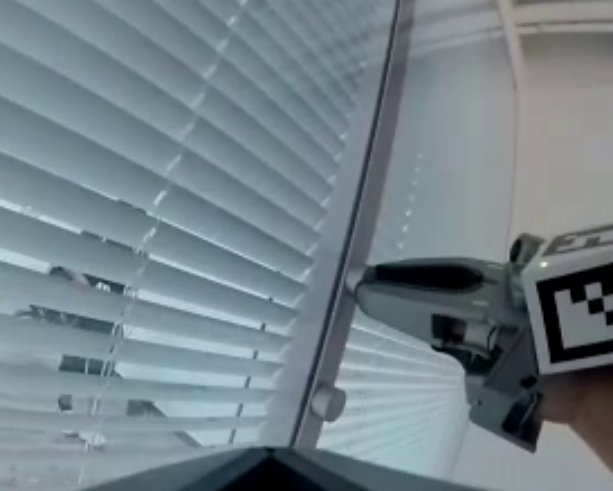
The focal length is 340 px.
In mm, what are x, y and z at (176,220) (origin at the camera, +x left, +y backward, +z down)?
(79, -197, -16)

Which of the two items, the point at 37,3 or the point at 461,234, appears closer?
the point at 37,3

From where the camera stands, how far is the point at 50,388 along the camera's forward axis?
13.7 centimetres

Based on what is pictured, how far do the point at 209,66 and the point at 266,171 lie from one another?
0.084m

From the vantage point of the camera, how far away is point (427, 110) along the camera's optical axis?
1.749 ft

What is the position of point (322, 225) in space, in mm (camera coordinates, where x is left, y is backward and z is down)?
(-14, -305, -18)

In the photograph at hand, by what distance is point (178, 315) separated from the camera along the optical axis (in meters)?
0.199

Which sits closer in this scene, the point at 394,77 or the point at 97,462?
the point at 97,462

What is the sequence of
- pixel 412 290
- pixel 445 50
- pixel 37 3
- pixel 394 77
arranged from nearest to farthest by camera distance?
pixel 37 3 → pixel 412 290 → pixel 394 77 → pixel 445 50

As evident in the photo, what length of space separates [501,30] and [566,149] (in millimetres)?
579

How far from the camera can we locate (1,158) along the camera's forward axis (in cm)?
11.9

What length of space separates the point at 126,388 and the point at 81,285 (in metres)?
0.069

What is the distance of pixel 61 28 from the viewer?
13.4cm

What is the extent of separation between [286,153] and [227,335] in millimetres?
148

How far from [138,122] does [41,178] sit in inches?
2.46

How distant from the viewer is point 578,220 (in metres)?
1.214

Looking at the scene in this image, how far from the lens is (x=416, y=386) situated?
0.584 m

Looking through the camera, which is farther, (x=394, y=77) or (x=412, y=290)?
(x=394, y=77)

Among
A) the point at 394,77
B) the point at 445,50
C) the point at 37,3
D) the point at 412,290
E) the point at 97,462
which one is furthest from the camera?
the point at 445,50

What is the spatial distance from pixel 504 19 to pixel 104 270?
5.827ft

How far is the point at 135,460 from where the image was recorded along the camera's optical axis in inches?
6.83

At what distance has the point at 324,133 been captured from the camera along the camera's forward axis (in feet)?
0.991

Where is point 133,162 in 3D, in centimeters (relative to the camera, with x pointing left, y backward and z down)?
(9.5, -17.3, -4.8)
